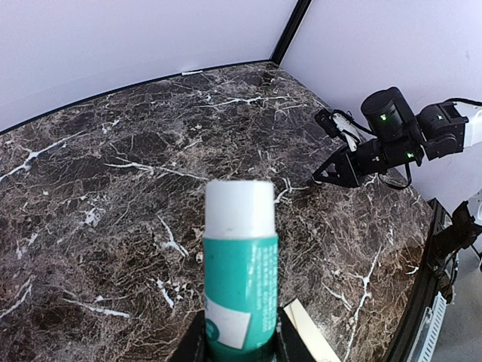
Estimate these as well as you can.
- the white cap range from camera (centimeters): 7.3
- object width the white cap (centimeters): 2.0
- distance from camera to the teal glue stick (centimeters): 7.1
